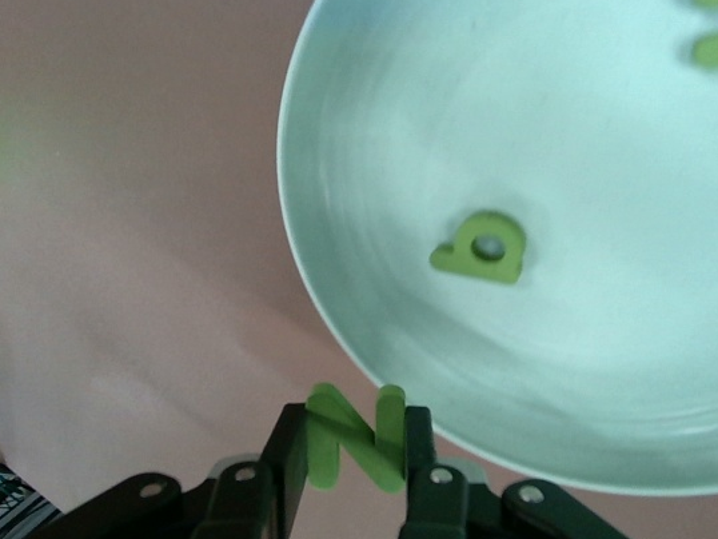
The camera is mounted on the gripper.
1. the depth at the plate at <597, 130>? A rough figure will do.
approx. 16 centimetres
2. what depth is the point at <124, 406> at
A rough figure will do.
approx. 41 centimetres
3. Work out how far the plate at <597, 130> is from the point at <132, 311>. A rough figure will do.
approx. 30 centimetres
